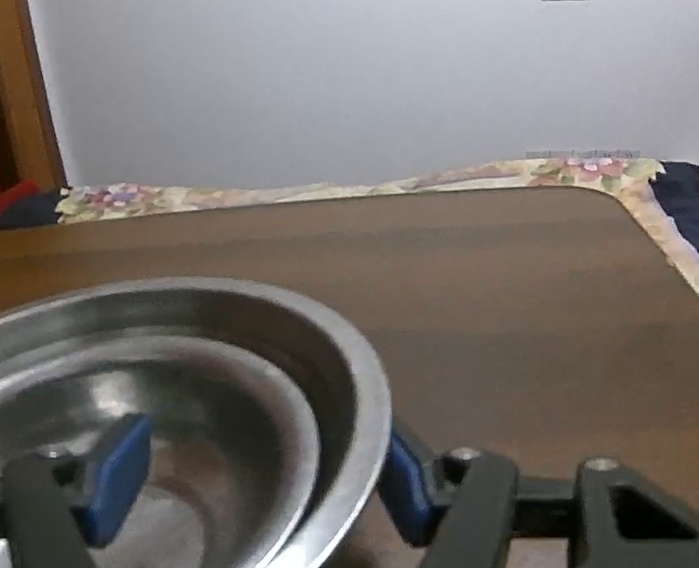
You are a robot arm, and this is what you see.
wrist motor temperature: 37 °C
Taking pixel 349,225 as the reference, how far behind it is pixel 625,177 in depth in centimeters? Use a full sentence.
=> Compared with pixel 349,225, pixel 625,177 is farther from the lens by 77.3 centimetres.
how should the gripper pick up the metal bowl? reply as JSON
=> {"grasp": "pinch the rim with one finger inside and one outside", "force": "firm enough that the smooth metal doesn't slip", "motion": "lift slowly and keep it level"}
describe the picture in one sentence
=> A gripper with blue pads straddles the rim of a shiny metal bowl on a brown table, with floral fabric along the table's far edge and a pale wall behind.
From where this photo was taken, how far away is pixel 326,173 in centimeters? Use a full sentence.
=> In this image, the depth of pixel 326,173 is roughly 211.0 centimetres.
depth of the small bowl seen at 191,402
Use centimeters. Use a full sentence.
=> The small bowl seen at 191,402 sits 16.4 centimetres from the camera.
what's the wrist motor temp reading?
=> 37 °C
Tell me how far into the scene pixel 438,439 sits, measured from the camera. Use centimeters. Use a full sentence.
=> Looking through the camera, pixel 438,439 is about 21.0 centimetres away.
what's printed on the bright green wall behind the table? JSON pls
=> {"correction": "the wall isn't bright green, it's a plain pale grey"}
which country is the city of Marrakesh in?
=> Marrakesh is in Morocco.
